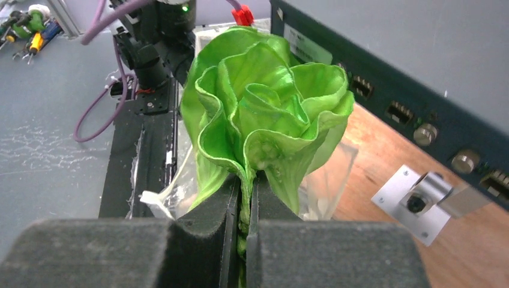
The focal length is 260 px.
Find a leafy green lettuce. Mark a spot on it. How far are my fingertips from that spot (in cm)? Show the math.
Where the fingertips would meet: at (249, 175), depth ≈ 14.9 cm
Leafy green lettuce: at (266, 108), depth ≈ 11.7 cm
Forward = object depth − fingertip depth = 11.7 − 14.9 = -3.2 cm
Right of the fingertips ≈ 0.9 cm
Down from the fingertips ≈ -3.4 cm
Total distance = √(forward² + right² + down²) = √((-3.2)² + 0.9² + (-3.4)²) = 4.8 cm
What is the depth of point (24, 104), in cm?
58.3
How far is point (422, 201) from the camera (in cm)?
36.9
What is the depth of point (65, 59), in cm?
67.7
